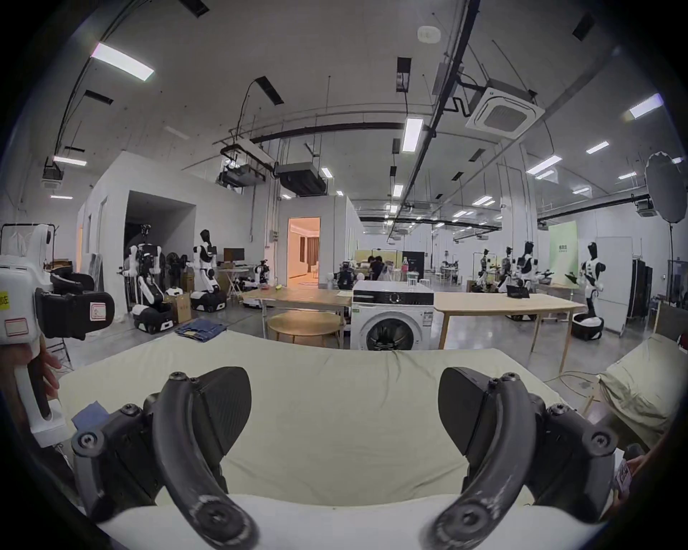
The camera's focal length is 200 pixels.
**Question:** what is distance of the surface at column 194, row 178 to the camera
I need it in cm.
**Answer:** 381.3 centimeters

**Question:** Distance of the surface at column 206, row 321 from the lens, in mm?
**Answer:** 1150 millimeters

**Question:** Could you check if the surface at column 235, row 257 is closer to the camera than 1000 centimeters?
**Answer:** Yep

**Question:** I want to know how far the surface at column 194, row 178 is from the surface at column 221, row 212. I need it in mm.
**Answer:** 1325 millimeters

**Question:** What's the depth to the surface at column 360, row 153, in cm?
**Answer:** 692.1 centimeters

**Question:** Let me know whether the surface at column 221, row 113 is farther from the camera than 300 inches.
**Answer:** Nope

